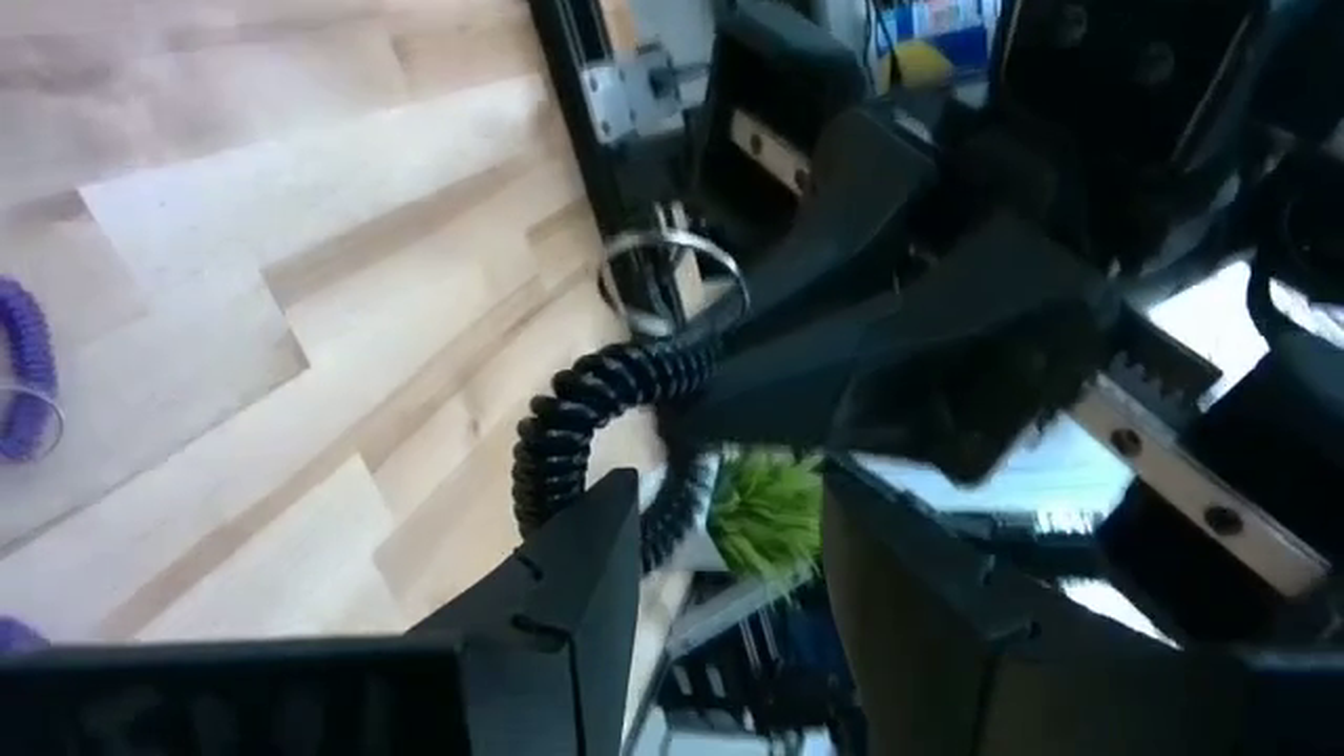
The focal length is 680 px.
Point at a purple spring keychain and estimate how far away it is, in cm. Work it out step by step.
Pixel: (30, 412)
Edges: (30, 295), (30, 460)
Size in pixels = 460 − 295 = 165 px
Physical size ≈ 4.8 cm
Distance = focal length × physical size / size in pixels = 680 × 4.8 / 165 = 19.8 cm
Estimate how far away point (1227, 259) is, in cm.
16.5
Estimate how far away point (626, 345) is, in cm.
11.3
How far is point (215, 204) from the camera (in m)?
0.25
